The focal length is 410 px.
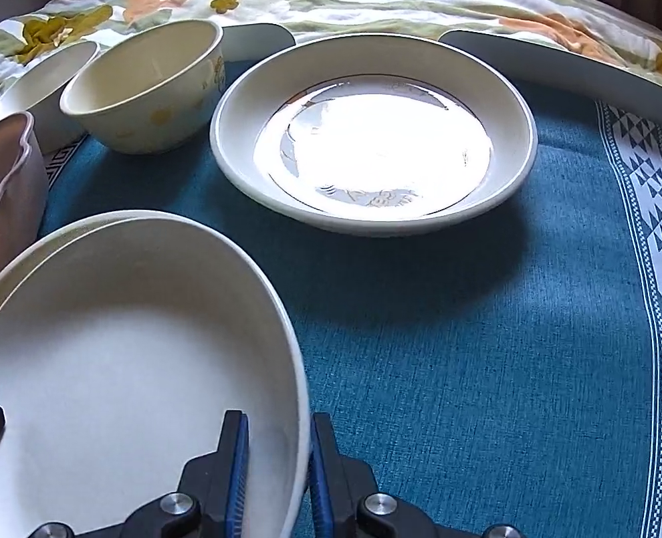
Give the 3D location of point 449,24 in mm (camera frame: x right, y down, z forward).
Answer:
(231, -454, 640)

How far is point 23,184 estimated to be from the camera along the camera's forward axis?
0.595 ft

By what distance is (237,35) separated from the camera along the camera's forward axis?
272 millimetres

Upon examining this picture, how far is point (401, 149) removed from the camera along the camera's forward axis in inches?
8.71

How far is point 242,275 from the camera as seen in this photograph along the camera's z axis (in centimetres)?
13.5

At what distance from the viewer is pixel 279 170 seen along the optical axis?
8.62 inches

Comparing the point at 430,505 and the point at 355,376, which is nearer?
the point at 430,505

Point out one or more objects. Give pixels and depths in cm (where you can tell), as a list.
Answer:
- plain white plate (125, 392): 14.2 cm
- printed plate (373, 131): 23.1 cm
- teal tablecloth (505, 367): 15.5 cm
- cream bowl (145, 86)

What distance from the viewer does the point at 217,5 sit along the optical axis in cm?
75.3

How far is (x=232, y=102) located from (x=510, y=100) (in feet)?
0.524

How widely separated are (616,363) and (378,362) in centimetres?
11.3

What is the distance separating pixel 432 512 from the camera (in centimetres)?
12.7

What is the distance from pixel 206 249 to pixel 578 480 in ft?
0.563

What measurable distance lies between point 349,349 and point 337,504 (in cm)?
9.2

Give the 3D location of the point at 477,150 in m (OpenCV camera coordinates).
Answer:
(0.084, -0.068, 0.217)

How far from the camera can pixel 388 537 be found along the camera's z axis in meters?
0.067

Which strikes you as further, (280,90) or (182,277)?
(280,90)

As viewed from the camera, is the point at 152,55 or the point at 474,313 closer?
the point at 474,313
